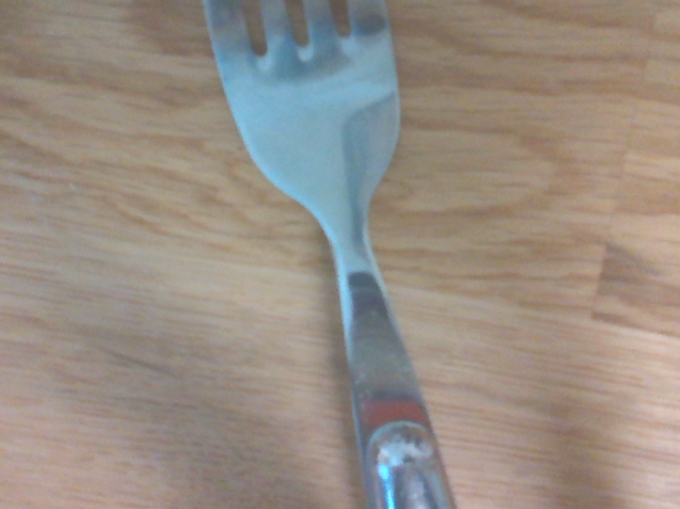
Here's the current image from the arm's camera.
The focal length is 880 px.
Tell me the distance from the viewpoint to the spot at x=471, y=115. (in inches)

5.5

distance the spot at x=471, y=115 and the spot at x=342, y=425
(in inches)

2.1

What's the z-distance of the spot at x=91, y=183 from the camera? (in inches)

5.4

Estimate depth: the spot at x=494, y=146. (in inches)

5.5

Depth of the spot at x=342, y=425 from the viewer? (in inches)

5.7

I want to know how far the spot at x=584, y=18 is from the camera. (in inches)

5.4

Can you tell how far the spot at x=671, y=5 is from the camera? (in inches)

5.5

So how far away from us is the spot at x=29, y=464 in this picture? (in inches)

5.6

